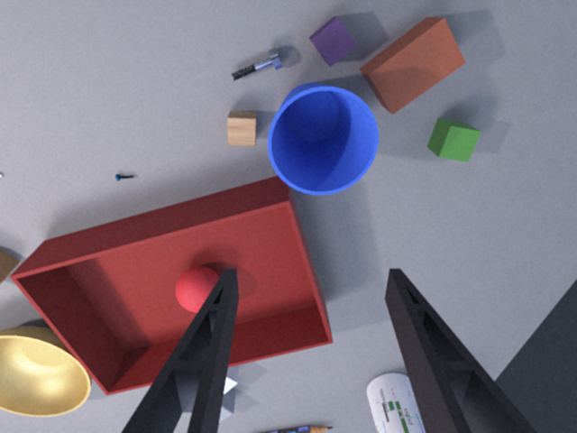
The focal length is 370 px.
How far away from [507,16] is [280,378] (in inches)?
21.63

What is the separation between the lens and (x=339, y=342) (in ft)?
1.828

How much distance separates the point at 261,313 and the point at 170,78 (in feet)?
1.045

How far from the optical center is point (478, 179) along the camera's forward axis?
1.436ft

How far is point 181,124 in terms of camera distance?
391 mm

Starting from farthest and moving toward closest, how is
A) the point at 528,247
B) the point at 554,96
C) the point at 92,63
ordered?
the point at 528,247 → the point at 554,96 → the point at 92,63

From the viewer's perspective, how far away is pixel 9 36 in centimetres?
34.5

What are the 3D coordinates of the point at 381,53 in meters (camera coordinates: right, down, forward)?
(0.090, -0.157, 0.360)

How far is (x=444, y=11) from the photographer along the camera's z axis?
35.2 centimetres

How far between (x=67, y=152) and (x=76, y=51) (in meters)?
0.105

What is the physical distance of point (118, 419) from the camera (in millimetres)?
620

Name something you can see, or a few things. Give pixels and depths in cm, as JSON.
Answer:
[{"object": "cube", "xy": [242, 128], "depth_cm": 36.8}, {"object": "cup", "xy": [322, 139], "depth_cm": 40.1}, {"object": "block", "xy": [413, 64], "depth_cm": 33.5}, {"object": "bolt", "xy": [260, 65], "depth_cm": 35.5}, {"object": "ball", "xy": [195, 287], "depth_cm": 43.1}]

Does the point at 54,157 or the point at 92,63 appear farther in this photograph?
the point at 54,157

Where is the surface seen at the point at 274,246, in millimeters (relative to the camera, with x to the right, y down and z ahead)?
(-17, 38, 466)

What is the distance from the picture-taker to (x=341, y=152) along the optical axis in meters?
0.361

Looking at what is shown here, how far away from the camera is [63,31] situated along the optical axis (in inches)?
13.58

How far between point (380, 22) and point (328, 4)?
0.053 meters

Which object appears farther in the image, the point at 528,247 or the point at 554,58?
the point at 528,247
